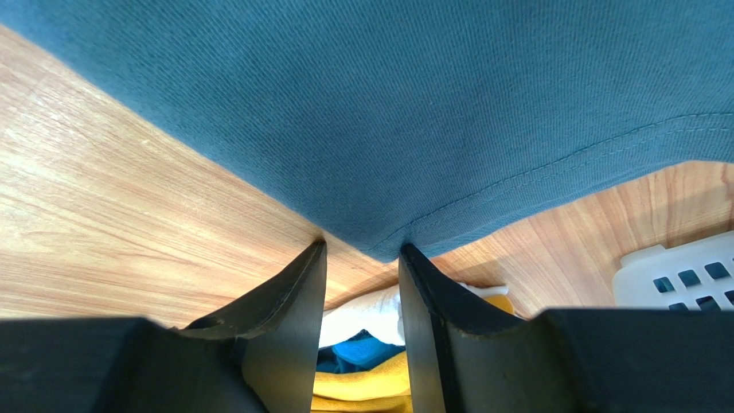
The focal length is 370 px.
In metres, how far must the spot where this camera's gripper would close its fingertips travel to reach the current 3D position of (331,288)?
0.05

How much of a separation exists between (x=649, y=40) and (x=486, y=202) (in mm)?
65

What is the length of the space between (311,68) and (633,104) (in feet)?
0.29

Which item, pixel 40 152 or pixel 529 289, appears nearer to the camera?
pixel 40 152

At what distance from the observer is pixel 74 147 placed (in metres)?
0.09

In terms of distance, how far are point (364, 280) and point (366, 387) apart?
0.188 feet

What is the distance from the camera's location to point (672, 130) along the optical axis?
11.2cm

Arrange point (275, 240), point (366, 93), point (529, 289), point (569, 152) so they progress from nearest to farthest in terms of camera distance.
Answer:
1. point (366, 93)
2. point (569, 152)
3. point (275, 240)
4. point (529, 289)

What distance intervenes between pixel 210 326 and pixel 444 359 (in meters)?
0.04

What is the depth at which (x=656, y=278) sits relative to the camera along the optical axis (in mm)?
182

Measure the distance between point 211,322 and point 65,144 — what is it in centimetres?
6.0

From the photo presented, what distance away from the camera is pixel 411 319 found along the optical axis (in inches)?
3.91

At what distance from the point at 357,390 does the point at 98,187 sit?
0.507 feet

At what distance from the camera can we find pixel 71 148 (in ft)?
0.29

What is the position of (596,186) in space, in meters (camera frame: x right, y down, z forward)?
(0.085, -0.007, 0.133)

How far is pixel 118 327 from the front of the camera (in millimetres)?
34

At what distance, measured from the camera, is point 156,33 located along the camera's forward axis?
0.06 m

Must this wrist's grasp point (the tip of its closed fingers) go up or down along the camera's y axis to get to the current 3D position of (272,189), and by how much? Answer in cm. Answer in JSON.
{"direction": "up", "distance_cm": 2.2}

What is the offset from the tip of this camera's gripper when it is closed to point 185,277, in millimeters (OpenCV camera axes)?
(-75, 14, 7)

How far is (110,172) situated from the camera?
9.9 centimetres

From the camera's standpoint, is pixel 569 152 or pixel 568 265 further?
pixel 568 265

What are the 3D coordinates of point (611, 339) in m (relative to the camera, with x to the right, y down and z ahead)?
(0.022, 0.012, 0.033)

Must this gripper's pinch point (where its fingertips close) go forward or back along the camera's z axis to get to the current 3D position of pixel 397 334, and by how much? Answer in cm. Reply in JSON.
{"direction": "forward", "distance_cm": 2.7}

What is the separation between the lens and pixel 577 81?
0.297 feet

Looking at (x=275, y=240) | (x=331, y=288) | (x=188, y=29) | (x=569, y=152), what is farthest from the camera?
(x=331, y=288)

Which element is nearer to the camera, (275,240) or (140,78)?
(140,78)

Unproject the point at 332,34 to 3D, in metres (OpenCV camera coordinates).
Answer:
(-0.006, -0.033, 0.071)
